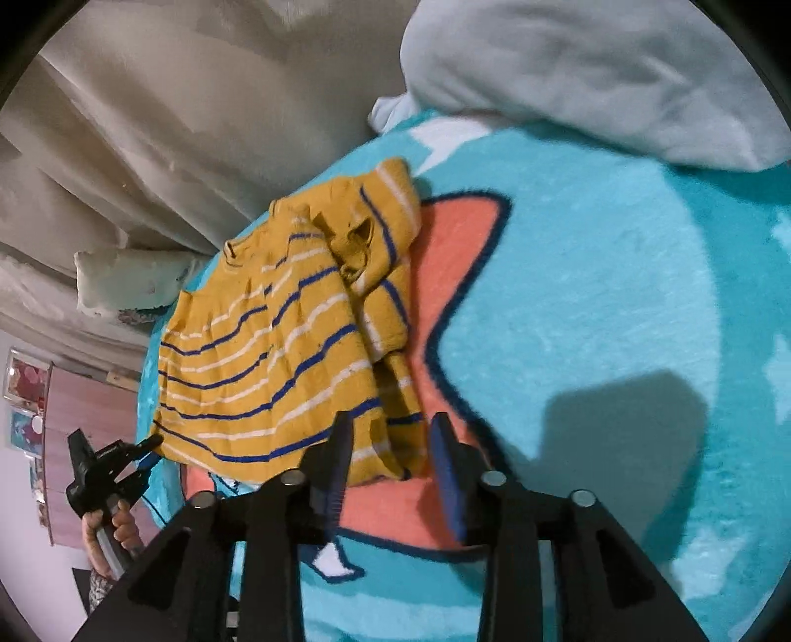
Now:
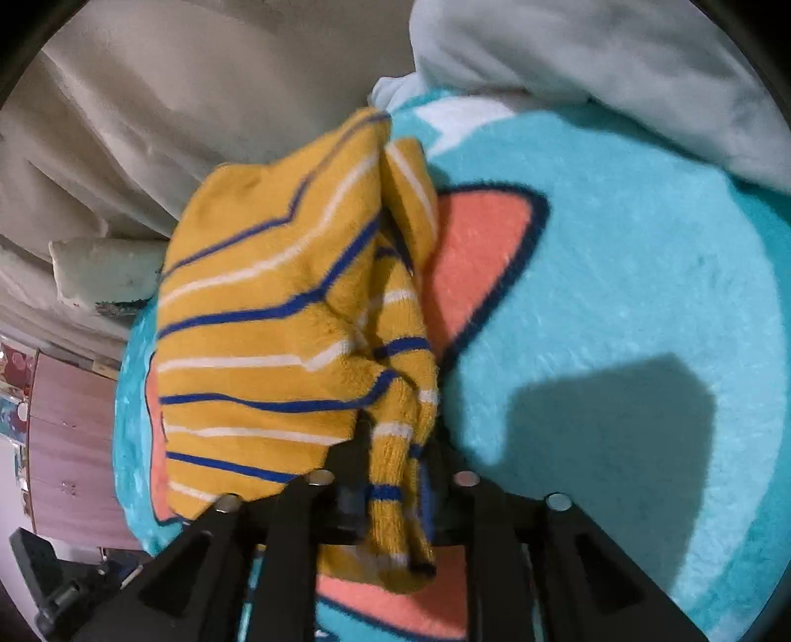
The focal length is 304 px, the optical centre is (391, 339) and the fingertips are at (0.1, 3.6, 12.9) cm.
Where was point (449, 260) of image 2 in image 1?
[430, 258]
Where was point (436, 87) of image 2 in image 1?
[426, 108]
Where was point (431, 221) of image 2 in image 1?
[413, 223]
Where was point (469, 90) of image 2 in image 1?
[452, 111]
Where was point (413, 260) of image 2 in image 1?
[398, 257]
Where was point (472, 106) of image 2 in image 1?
[455, 125]
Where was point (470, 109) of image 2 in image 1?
[454, 128]
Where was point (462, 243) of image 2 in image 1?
[442, 243]
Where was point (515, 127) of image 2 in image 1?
[490, 142]
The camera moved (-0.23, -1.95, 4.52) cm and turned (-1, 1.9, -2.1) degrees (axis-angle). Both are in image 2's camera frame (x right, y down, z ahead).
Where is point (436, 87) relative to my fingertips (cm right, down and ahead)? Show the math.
Match in image 1: (426, 108)
Lens distortion: too large to triangulate
Depth by eye ≈ 18.9 cm
Right of the camera ≈ 3.8 cm
Down from the camera ≈ -21.3 cm
Offset = (right, down, depth) − fingertips = (3.8, -21.3, 18.9) − (0.1, 3.6, 12.9) = (3.7, -24.9, 6.0) cm
If I closed now, would that point be between the fingertips? no
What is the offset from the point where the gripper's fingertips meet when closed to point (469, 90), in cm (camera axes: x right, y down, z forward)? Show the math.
Match in image 1: (452, 111)
Lens distortion: too large to triangulate
Depth by eye ≈ 16.0 cm
Right of the camera ≈ 5.7 cm
Down from the camera ≈ -18.1 cm
Offset = (right, down, depth) − fingertips = (5.7, -18.1, 16.0) − (0.1, 3.6, 12.9) = (5.6, -21.7, 3.1) cm
If I closed now, would that point be between the fingertips? no
